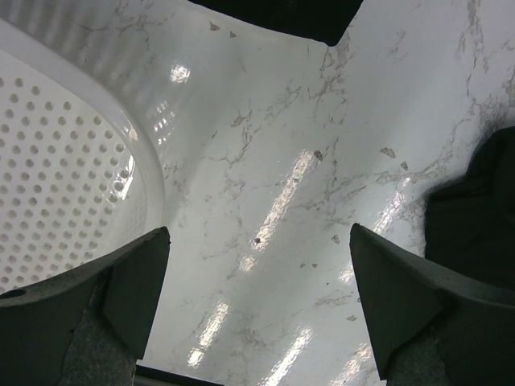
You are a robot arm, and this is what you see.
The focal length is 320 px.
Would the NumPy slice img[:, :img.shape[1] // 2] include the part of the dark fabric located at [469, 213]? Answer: no
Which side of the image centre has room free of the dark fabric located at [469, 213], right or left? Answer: left
